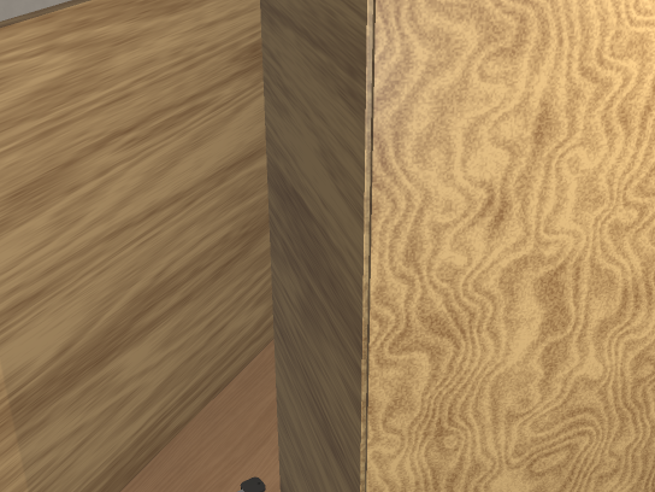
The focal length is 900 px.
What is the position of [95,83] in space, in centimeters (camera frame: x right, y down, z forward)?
(-27.6, -19.3, 109.0)

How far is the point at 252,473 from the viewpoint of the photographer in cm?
107.3

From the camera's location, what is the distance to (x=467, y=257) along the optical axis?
1.969 feet

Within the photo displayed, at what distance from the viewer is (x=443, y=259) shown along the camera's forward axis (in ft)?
1.953

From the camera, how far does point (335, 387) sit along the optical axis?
0.704 meters

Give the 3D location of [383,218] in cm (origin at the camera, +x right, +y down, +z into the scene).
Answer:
(3.5, -1.7, 56.7)

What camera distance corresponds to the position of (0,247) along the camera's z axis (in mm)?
1009

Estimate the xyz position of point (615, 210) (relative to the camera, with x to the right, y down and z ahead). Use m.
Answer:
(0.200, -0.025, 0.619)

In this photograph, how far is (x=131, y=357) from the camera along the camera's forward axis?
50.25 inches

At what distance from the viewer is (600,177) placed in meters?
0.602

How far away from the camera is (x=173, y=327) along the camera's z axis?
135.7cm

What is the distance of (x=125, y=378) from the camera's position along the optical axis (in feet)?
4.179
